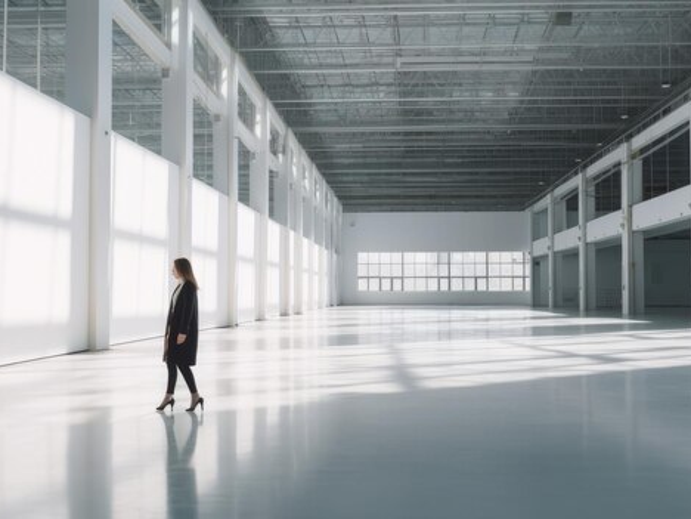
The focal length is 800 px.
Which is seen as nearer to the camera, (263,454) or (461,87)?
(263,454)

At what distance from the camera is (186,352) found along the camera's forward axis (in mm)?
9072

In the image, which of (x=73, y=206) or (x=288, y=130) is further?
(x=288, y=130)

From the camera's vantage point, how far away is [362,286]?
75098mm

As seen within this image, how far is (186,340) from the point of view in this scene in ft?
29.8

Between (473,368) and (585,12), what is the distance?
17.7 meters

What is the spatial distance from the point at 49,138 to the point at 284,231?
28450 mm

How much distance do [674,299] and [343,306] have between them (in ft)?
85.7

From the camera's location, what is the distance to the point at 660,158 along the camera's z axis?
172ft

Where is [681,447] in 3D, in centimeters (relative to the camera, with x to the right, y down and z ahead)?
(299, 167, 734)

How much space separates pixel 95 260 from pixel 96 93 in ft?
12.1

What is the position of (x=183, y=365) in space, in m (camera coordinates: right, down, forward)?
(-1.83, 1.21, 9.06)

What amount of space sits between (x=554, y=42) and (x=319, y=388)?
20.4m

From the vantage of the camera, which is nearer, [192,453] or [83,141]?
[192,453]

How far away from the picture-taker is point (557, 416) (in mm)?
9092

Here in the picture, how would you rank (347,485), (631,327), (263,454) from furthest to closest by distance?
(631,327)
(263,454)
(347,485)

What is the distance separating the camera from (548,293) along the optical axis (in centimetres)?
6833

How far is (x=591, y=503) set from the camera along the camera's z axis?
17.4ft

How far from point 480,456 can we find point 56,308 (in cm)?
1176

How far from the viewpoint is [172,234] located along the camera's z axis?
23068 millimetres

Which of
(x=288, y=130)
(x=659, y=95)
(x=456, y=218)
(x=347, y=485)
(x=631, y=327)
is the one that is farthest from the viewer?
(x=456, y=218)

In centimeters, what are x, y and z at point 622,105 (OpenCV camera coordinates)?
(1294, -719, 3835)

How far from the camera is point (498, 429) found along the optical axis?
323 inches
